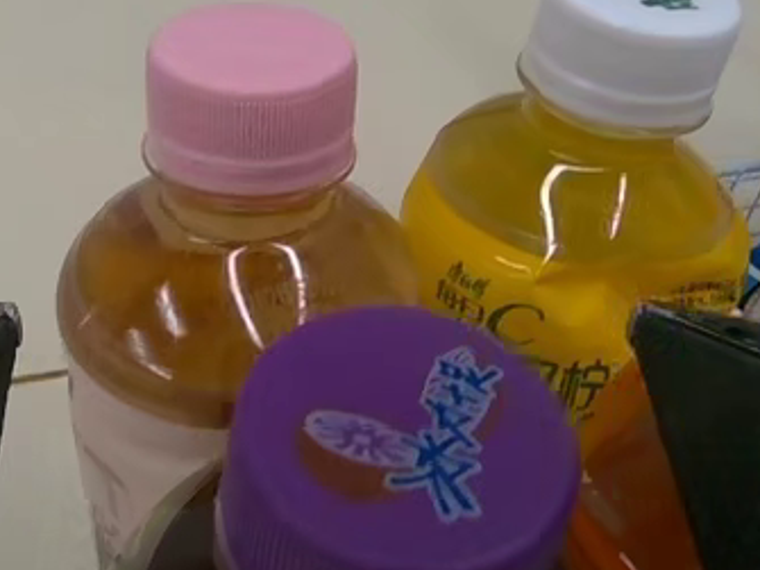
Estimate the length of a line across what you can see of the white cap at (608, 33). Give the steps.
Physical size ≈ 2.8 cm
Edge pixels: (540, 10), (720, 72)
Size in the image = sqrt((720 - 540)^2 + (72 - 10)^2) = 190 px
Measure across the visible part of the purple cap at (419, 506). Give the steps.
Physical size ≈ 2.5 cm
Edge pixels: (228, 454), (561, 545)
Size in the image = sqrt((561 - 228)^2 + (545 - 454)^2) = 345 px
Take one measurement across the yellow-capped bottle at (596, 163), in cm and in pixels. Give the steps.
Physical size ≈ 5.0 cm
Edge pixels: (504, 97), (744, 270)
Size in the image = sqrt((744 - 504)^2 + (270 - 97)^2) = 296 px
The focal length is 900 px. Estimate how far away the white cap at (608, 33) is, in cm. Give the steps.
Distance = focal length * physical size / size in the image = 900 * 2.8 / 190 = 13.3 cm
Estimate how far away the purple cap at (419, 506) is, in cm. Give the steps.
Distance = focal length * physical size / size in the image = 900 * 2.5 / 345 = 6.5 cm
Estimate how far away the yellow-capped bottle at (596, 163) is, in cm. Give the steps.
Distance = focal length * physical size / size in the image = 900 * 5.0 / 296 = 15.2 cm
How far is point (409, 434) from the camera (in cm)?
6.9
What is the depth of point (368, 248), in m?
0.140
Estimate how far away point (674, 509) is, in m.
0.101
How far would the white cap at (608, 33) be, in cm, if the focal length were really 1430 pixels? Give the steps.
Distance = focal length * physical size / size in the image = 1430 * 2.8 / 190 = 21.1 cm
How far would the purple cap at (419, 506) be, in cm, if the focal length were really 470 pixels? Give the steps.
Distance = focal length * physical size / size in the image = 470 * 2.5 / 345 = 3.4 cm
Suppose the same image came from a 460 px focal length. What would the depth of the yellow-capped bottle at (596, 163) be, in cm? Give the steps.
Distance = focal length * physical size / size in the image = 460 * 5.0 / 296 = 7.8 cm
